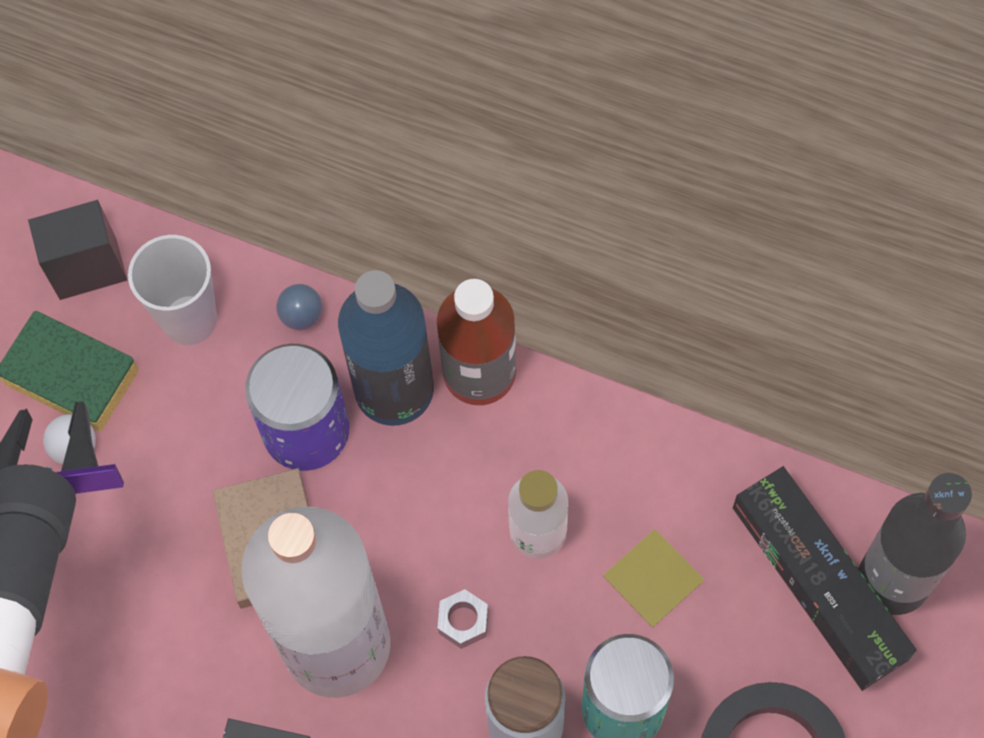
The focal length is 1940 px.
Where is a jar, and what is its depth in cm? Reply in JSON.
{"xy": [525, 700], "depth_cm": 142.8}
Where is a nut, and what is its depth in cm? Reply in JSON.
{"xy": [457, 603], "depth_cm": 156.6}
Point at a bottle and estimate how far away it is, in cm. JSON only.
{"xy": [917, 544], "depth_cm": 142.5}
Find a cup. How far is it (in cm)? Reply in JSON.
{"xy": [175, 284], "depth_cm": 166.1}
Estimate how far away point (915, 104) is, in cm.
269.1
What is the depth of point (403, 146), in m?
2.684
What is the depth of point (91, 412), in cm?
162.0
